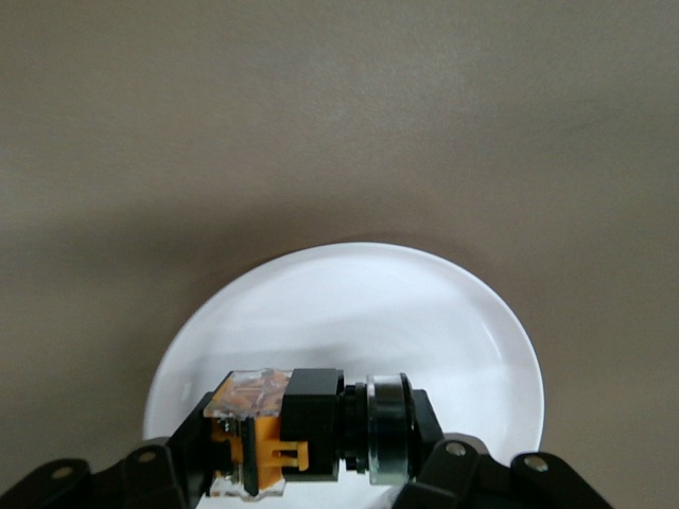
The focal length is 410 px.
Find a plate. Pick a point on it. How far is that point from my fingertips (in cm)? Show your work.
Where the fingertips would meet: at (314, 405), depth: about 16.4 cm
Plate: at (362, 308), depth: about 19.2 cm
Ahead = object depth - fingertip depth = 19.2 - 16.4 = 2.8 cm
Right of the fingertips: about 2.0 cm
Down from the fingertips: about -3.6 cm
Straight-line distance = sqrt(ahead^2 + right^2 + down^2) = sqrt(2.8^2 + 2.0^2 + (-3.6)^2) = 5.0 cm
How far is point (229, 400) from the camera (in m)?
0.134
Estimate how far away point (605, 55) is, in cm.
18.7
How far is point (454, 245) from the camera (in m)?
0.198
